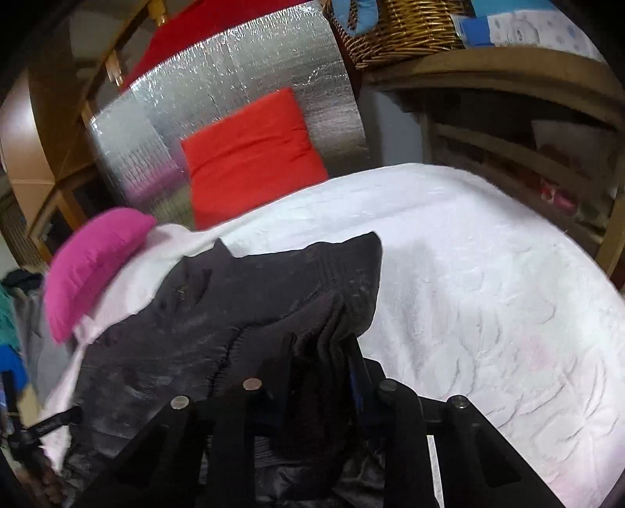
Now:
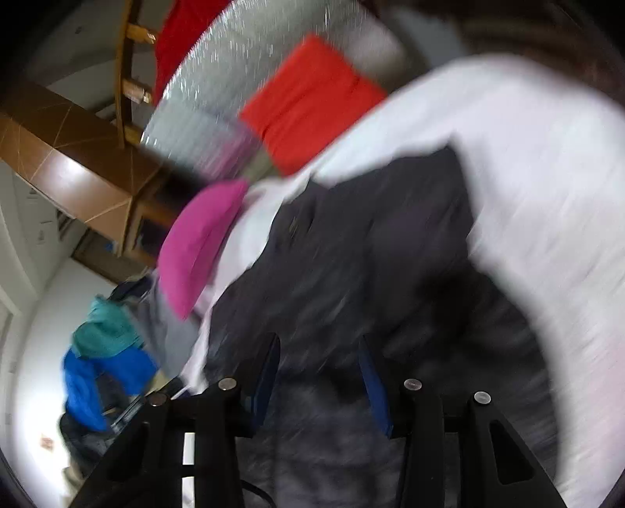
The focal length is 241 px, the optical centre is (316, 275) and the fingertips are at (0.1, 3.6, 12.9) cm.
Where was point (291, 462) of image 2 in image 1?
out of view
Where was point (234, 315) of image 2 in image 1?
[107, 360]
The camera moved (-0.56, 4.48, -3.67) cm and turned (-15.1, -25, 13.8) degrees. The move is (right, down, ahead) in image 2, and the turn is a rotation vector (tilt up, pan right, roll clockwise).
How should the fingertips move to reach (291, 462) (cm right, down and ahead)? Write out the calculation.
In image 1: out of view, so can't triangulate
Estimated depth: about 17.8 cm
Right of the camera: about -2.5 cm
Down from the camera: about 18.0 cm
Offset = (right, down, depth) - fingertips = (-2.5, 18.0, 17.8) - (0.1, 3.6, 12.9) = (-2.6, 14.4, 4.9) cm
Between the fingers? no
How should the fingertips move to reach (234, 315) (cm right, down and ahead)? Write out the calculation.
In image 1: (107, 360)
Lens distortion: too large to triangulate
Estimated depth: about 34.6 cm
Right of the camera: about -12.5 cm
Down from the camera: about 6.1 cm
Offset = (right, down, depth) - fingertips = (-12.5, 6.1, 34.6) - (0.1, 3.6, 12.9) = (-12.6, 2.5, 21.7) cm
Between the fingers? no
